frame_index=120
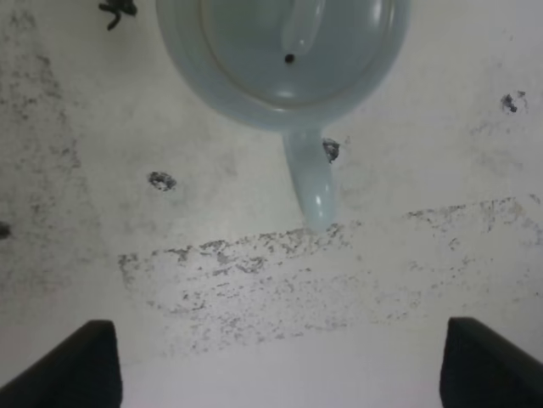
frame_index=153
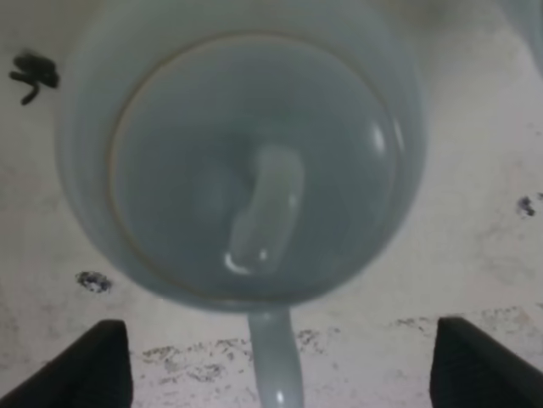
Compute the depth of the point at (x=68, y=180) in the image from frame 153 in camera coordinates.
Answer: Estimated at 0.157 metres.
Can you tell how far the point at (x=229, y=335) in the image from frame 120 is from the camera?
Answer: It's about 0.252 metres away.
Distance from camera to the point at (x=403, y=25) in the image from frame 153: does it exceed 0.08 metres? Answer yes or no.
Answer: Yes
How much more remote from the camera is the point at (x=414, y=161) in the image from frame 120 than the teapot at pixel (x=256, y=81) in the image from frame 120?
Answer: The point at (x=414, y=161) in the image from frame 120 is farther by 0.094 metres.
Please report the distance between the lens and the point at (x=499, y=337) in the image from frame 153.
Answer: 0.210 metres or so.
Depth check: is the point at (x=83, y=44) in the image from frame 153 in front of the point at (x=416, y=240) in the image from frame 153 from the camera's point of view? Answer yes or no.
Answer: Yes
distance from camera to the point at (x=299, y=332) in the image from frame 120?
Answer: It's roughly 0.256 metres from the lens.
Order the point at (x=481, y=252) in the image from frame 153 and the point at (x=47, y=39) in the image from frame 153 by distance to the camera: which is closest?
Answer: Closer: the point at (x=47, y=39) in the image from frame 153
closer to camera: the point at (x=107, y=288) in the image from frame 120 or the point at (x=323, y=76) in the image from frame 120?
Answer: The point at (x=323, y=76) in the image from frame 120, it seems.
